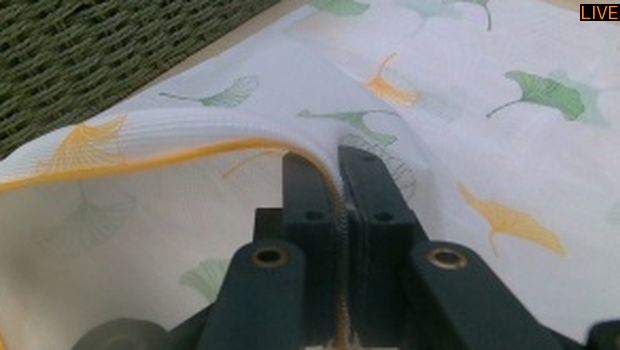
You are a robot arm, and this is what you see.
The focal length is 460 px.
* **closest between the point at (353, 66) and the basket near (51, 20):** the basket near (51, 20)
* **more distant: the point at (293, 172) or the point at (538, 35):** the point at (538, 35)
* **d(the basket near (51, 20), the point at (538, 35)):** 13in
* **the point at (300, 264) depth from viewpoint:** 3in
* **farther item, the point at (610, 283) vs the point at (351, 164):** the point at (610, 283)
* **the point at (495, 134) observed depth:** 11in
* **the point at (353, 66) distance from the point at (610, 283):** 8in
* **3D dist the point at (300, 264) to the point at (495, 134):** 9in
